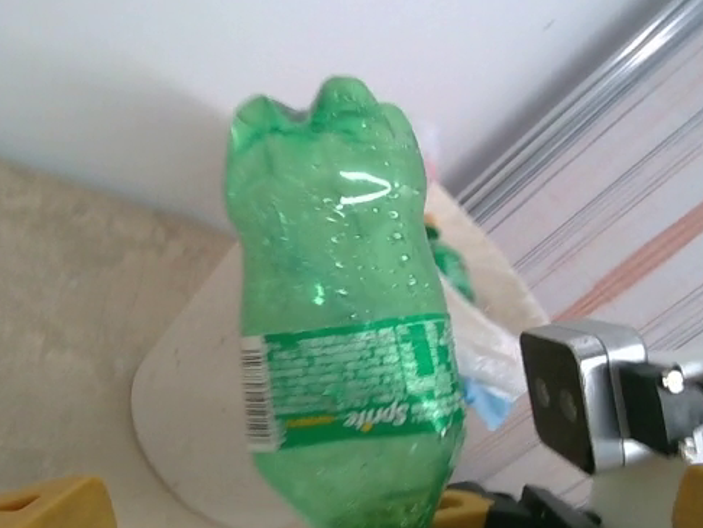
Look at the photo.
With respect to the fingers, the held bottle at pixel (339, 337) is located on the left.
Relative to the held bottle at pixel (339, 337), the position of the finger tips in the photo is lower.
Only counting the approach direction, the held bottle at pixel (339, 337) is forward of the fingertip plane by 2.2 in.
